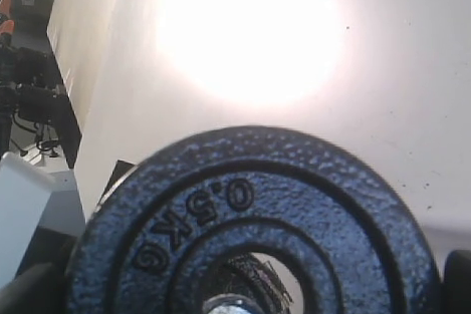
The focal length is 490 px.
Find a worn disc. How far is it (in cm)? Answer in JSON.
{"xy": [225, 194], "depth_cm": 10.2}
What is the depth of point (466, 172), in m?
0.216
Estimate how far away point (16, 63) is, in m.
1.422
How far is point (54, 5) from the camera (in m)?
1.850
